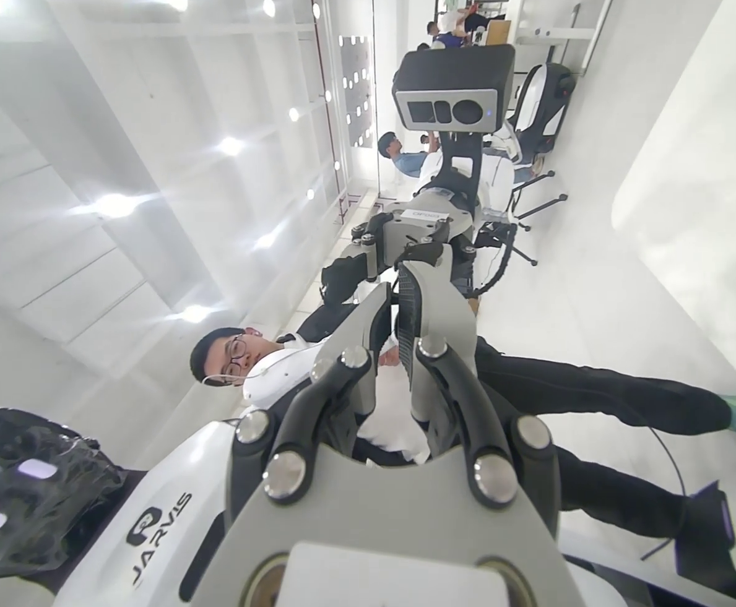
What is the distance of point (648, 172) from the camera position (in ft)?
1.117

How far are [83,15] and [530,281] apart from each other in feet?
15.690

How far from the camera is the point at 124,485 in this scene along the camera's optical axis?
18.91 inches

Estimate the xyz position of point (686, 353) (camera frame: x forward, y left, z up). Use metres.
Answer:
(0.964, -1.219, -0.190)

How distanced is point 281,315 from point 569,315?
4639 millimetres

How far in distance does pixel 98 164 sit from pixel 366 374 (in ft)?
13.803

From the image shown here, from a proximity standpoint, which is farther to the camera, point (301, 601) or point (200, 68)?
point (200, 68)

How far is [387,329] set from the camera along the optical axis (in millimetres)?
113

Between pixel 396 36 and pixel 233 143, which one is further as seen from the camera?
pixel 396 36

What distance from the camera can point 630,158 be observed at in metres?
1.293

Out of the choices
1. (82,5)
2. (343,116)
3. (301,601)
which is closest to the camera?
(301,601)

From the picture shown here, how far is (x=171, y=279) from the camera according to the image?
12.090 ft

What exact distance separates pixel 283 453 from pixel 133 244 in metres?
4.168

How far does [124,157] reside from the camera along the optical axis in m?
3.101

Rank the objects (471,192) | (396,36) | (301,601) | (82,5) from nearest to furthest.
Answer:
(301,601) < (471,192) < (82,5) < (396,36)

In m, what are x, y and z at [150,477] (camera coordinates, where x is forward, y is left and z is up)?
(0.412, 0.280, -0.224)

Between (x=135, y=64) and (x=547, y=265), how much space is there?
14.884 ft

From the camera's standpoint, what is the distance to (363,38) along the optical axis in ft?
15.587

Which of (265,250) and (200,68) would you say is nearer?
(200,68)

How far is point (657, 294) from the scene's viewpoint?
1097 millimetres

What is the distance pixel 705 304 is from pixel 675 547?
70.2cm

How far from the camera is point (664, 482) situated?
0.977 meters

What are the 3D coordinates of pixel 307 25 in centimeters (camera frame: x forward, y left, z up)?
(453.8, 103.5, 487.6)
